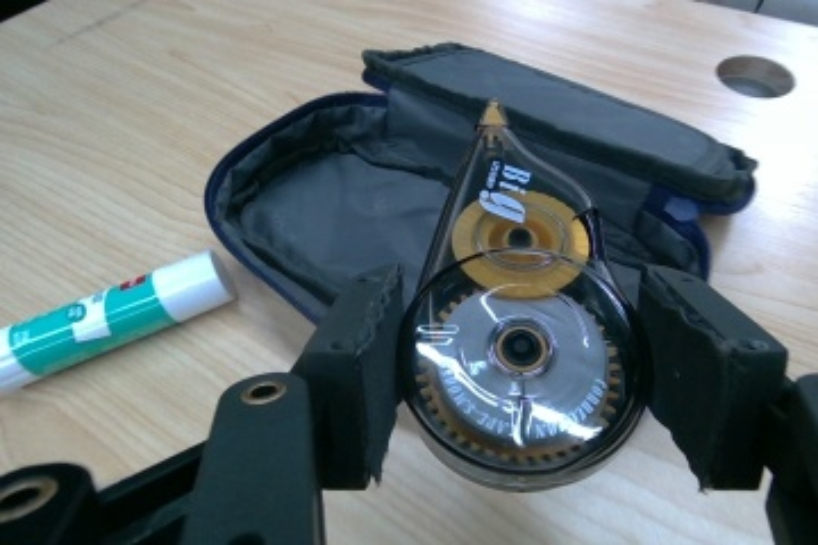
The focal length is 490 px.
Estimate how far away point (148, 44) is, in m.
0.377
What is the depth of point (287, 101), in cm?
32.6
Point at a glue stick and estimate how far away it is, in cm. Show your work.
Pixel: (157, 300)
Opposite edges: (98, 294), (118, 345)
Size in the image = √((118 - 98)² + (345 - 294)²) = 55 px
Actual size ≈ 2.3 cm
Distance from the camera = focal length · actual size / size in the image = 490 · 2.3 / 55 = 20.5 cm
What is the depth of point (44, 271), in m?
0.249
